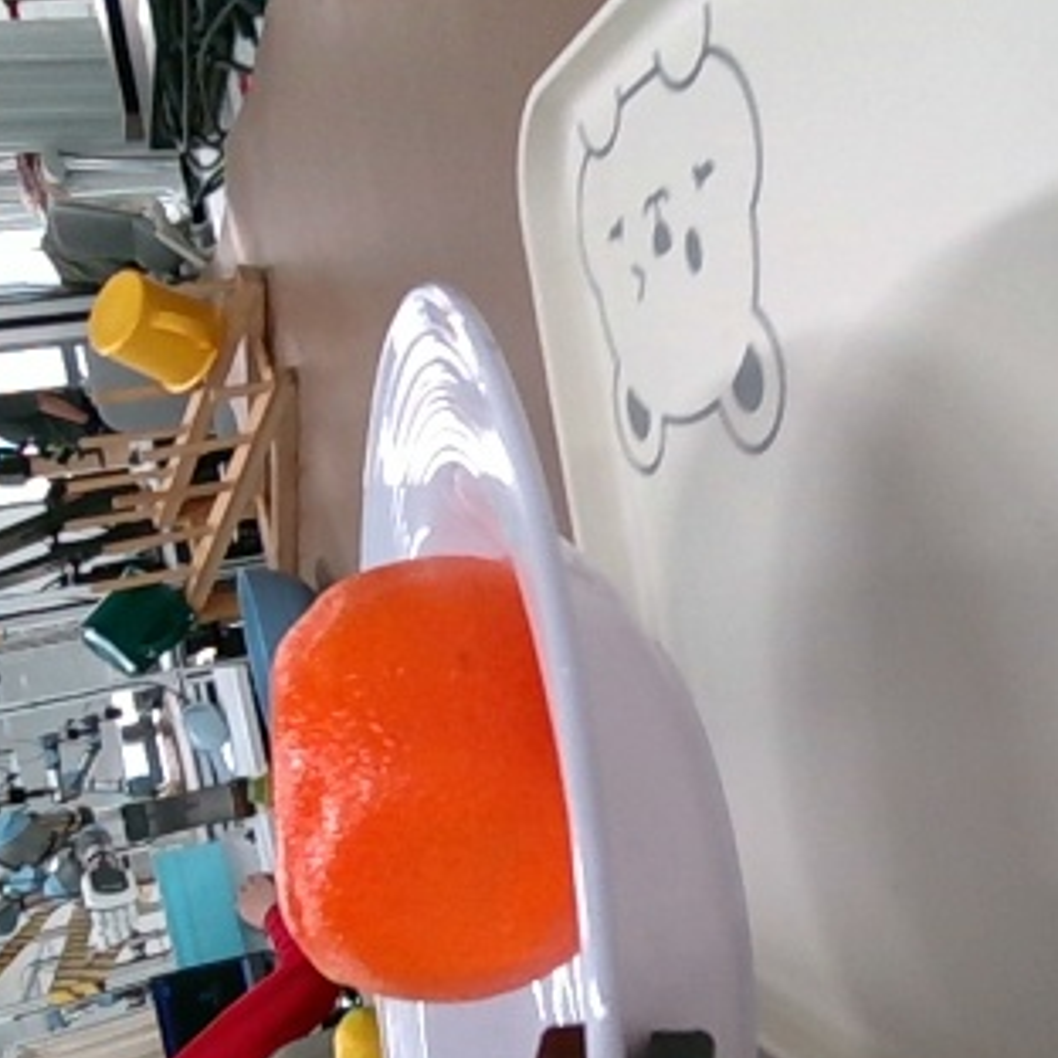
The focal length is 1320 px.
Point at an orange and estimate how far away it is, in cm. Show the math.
Location: (418, 798)
Opposite edges: (398, 564), (436, 999)
Size in the image = sqrt((436 - 398)^2 + (999 - 564)^2) = 437 px
Physical size: about 6.7 cm
Depth = focal length * physical size / size in the image = 1320 * 6.7 / 437 = 20.2 cm
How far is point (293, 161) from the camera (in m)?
0.797
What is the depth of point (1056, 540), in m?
0.219
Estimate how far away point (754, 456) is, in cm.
31.0
